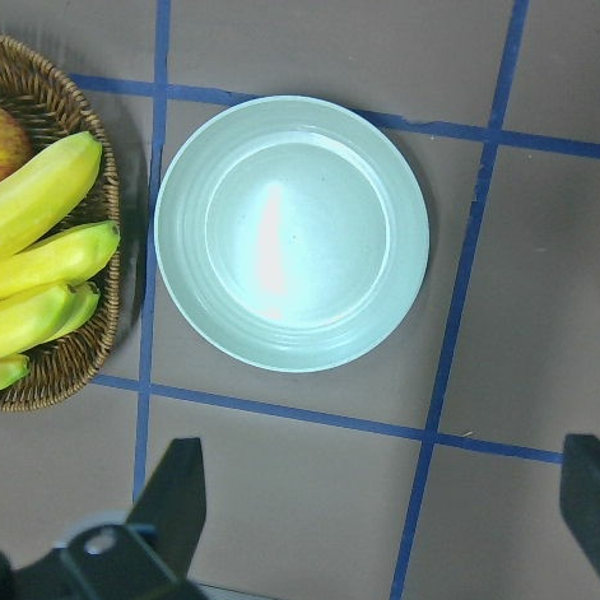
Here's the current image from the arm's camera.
**Question:** What's the image-vertical offset of the plate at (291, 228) from the gripper's line in the wrist camera? Tell me briefly.
**Answer:** Estimate: 1.4 inches up.

**Question:** How much do the fingers need to go left or right to get in line with the plate? Tell me briefly.
**Answer:** Probably 2.1 inches to the left.

**Question:** Report the distance the plate lies ahead of the fingertips along the gripper's heading. Tell me briefly.
**Answer:** 11.5 inches ahead.

